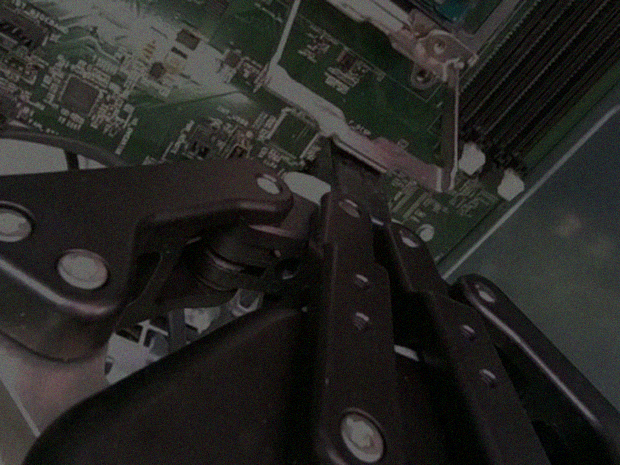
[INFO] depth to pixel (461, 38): 18.7 centimetres.
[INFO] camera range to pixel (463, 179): 22.2 centimetres.
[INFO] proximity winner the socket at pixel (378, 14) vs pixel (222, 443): Pixel (222, 443).
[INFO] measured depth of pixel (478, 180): 20.3 centimetres.
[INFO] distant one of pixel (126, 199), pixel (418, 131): Pixel (418, 131).
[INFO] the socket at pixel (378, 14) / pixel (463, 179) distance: 7.8 centimetres.
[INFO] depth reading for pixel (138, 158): 21.0 centimetres.
